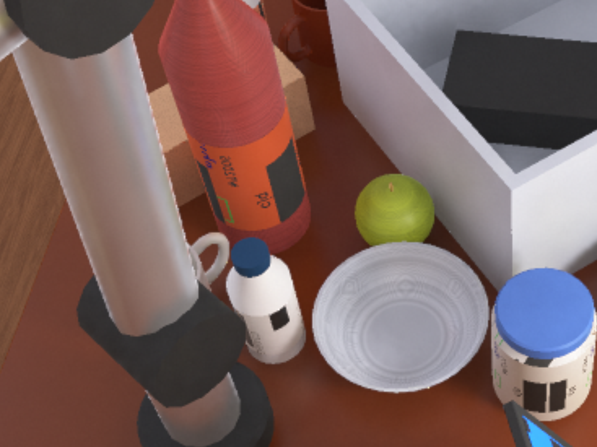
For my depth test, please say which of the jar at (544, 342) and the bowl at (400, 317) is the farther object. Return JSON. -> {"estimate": "bowl"}
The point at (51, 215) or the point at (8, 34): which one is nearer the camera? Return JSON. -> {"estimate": "point at (8, 34)"}
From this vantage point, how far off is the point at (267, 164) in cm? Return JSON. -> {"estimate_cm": 102.1}
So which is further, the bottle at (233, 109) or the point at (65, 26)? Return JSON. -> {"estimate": "bottle at (233, 109)"}
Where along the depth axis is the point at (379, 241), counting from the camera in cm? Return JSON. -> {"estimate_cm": 106.0}
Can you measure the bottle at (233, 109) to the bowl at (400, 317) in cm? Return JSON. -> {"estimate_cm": 24.0}
